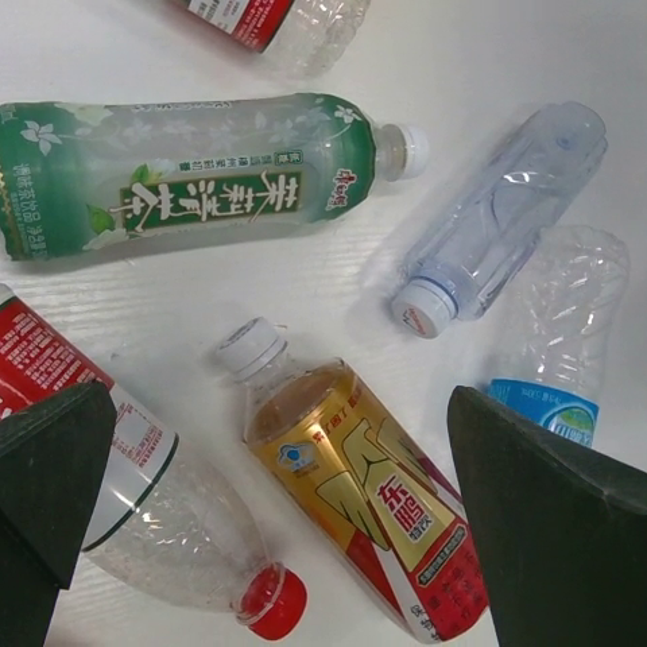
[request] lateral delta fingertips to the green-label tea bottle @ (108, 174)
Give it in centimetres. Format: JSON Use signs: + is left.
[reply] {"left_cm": 7.1}
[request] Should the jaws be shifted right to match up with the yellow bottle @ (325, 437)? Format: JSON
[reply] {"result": true}
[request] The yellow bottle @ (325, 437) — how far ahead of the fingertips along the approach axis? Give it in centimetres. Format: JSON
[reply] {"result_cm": 4.7}
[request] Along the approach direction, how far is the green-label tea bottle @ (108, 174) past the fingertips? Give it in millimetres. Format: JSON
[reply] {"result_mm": 112}
